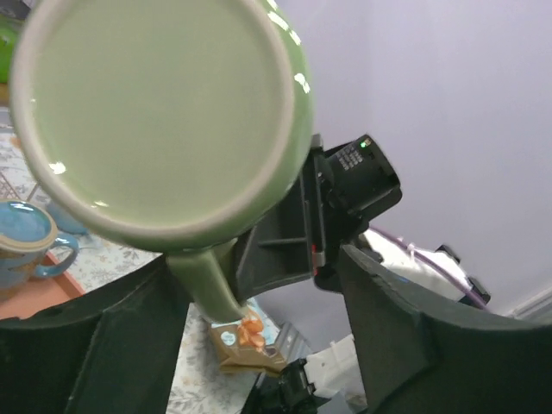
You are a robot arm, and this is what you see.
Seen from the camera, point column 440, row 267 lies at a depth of seventeen inches.
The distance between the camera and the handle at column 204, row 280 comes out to four inches.
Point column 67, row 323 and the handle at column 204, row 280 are two inches apart.
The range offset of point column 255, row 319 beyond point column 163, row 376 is twenty-four inches.
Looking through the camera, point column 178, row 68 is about three inches away.
